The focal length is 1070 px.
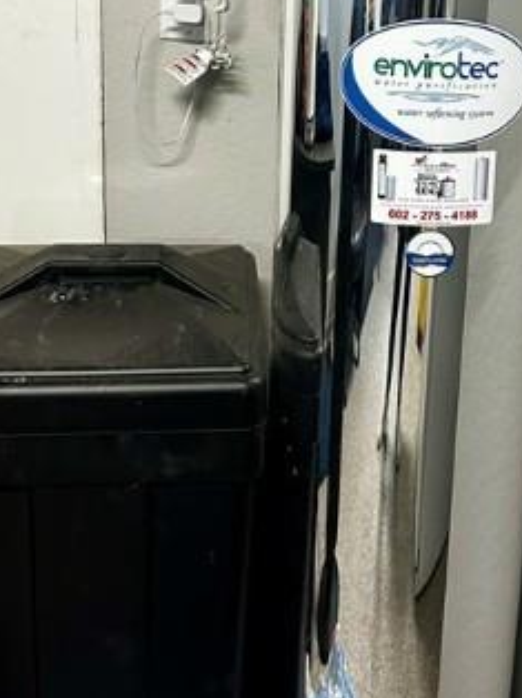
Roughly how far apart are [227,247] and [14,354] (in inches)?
14.7

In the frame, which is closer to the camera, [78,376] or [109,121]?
[78,376]

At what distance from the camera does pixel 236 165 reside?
4.68ft

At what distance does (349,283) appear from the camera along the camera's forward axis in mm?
1059

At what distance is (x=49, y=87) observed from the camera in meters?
1.38

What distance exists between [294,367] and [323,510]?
15cm

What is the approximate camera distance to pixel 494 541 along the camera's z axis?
1192 mm

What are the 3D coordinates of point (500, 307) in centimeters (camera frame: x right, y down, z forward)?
(24, -4, 108)

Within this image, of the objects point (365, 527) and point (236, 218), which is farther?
point (236, 218)

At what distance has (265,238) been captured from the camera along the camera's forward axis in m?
1.47

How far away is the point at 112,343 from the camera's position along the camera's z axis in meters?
1.16

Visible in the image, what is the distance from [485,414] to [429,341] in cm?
12

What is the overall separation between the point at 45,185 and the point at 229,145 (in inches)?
9.9

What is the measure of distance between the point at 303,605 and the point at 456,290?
40 cm

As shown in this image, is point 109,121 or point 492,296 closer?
point 492,296

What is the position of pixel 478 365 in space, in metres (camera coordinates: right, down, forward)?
(0.22, 0.02, 1.09)

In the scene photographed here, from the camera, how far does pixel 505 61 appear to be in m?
0.94

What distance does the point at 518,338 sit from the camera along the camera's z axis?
1.10 metres

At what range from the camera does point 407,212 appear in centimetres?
100

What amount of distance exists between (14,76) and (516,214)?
0.70 metres

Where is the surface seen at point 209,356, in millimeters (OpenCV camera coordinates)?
(-52, 5, 1141)
